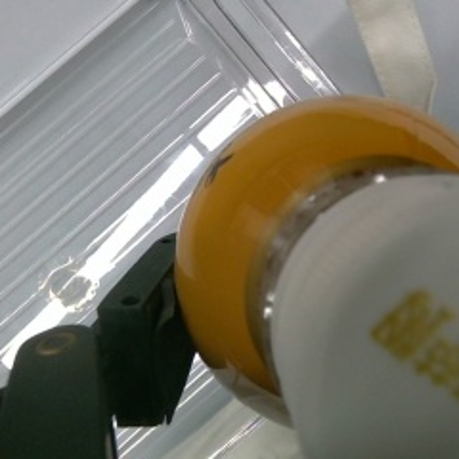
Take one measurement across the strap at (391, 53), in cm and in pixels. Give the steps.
True size ~ 2.3 cm
Edge pixels: (371, 62), (426, 40)
Size in the image = sqrt((426 - 371)**2 + (62 - 40)**2) = 59 px
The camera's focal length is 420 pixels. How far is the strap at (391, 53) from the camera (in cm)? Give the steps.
Depth = focal length * true size / size in the image = 420 * 2.3 / 59 = 16.4 cm
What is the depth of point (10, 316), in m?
0.19
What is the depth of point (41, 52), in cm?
18.1
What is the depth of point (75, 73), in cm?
18.3
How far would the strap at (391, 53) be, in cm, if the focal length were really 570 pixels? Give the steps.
Depth = focal length * true size / size in the image = 570 * 2.3 / 59 = 22.2 cm
